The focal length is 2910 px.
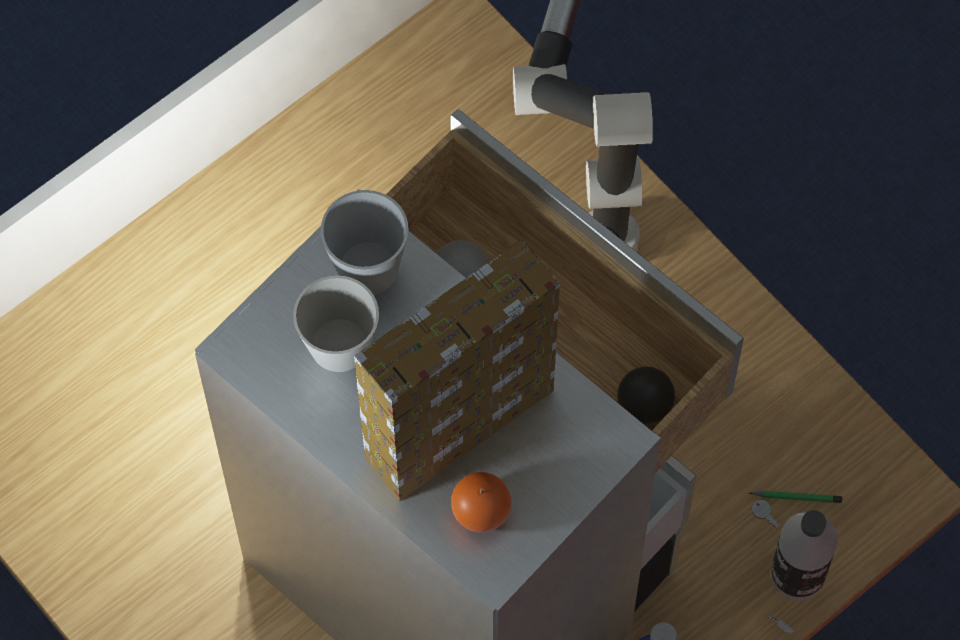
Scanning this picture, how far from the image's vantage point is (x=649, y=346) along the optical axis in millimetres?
3261

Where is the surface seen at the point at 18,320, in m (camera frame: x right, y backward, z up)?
(-0.608, -3.831, -0.001)

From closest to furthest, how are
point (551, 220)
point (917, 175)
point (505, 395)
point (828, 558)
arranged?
point (505, 395), point (551, 220), point (828, 558), point (917, 175)

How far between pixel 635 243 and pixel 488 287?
1.052 m

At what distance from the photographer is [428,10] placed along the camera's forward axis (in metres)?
4.017

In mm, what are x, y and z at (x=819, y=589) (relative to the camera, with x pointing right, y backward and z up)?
(428, -3668, -340)

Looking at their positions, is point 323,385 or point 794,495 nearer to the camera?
point 323,385

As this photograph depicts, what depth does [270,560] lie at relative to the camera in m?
3.583

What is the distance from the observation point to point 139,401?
3.785 metres

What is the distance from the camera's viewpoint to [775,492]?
12.219ft

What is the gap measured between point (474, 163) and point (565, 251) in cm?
14.1

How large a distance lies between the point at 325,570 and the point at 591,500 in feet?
1.629

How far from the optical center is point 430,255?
312.6 cm

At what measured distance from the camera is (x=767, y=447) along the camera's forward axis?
147.96 inches

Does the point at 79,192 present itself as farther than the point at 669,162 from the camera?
No

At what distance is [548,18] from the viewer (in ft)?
12.226

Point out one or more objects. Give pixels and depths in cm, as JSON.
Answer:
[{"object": "bottle", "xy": [803, 555], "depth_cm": 353.9}, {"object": "cup", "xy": [365, 237], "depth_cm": 311.9}]

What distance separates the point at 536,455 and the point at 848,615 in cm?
149.8
